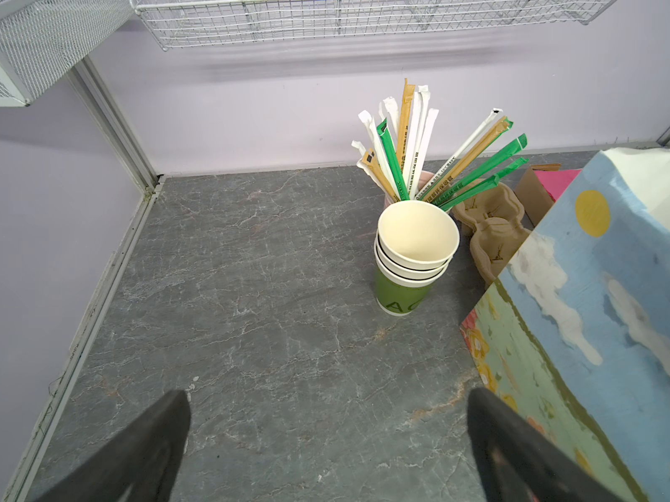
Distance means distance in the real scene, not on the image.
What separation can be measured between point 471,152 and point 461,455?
1.108 ft

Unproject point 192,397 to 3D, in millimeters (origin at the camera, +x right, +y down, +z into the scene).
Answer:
(-182, 175, 355)

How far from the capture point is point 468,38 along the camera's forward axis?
0.50 m

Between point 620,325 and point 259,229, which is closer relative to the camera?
point 620,325

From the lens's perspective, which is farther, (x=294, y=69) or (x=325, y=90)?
(x=325, y=90)

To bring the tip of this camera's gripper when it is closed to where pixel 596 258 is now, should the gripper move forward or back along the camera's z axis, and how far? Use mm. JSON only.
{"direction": "forward", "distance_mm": 104}

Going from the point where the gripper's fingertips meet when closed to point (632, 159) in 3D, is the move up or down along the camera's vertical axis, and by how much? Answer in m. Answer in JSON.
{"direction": "up", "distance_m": 0.106}

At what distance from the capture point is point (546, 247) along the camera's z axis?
241 millimetres

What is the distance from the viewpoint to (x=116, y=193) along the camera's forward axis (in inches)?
21.43

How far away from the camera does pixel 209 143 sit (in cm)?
59.3

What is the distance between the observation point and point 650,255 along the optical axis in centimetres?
16.5

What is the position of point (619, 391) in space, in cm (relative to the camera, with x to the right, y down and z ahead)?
(18.8, 8.7, 19.7)

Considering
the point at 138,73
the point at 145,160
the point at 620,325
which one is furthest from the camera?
the point at 145,160

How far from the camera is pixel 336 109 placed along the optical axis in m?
0.57

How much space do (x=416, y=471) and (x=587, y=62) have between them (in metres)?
0.72

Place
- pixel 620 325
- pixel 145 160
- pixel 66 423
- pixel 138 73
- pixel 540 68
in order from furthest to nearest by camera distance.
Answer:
pixel 145 160 > pixel 540 68 > pixel 138 73 > pixel 66 423 > pixel 620 325

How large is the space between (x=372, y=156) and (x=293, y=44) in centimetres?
31.7

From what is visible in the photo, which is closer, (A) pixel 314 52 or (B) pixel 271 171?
(A) pixel 314 52

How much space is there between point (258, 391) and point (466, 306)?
312 millimetres

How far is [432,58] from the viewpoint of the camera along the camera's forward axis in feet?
1.70

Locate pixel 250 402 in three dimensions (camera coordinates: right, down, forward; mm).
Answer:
(-107, 178, 352)

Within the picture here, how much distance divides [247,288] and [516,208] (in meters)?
0.45

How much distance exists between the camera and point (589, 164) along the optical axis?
200 mm

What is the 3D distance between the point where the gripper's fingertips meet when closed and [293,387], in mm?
295

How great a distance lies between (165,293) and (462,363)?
0.45 m

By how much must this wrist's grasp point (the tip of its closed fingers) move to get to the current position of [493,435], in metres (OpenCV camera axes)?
(0.050, 0.000, -0.011)

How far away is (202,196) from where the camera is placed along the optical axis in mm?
571
